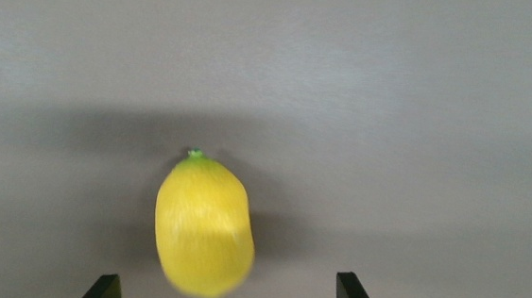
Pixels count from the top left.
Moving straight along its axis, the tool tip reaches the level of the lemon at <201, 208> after 56mm.
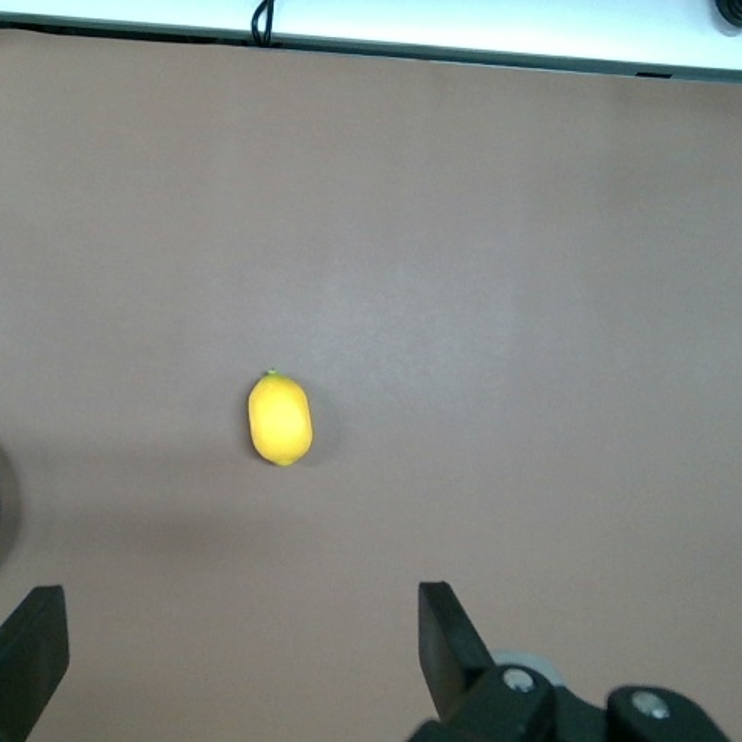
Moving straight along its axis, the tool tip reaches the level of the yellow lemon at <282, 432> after 384mm.
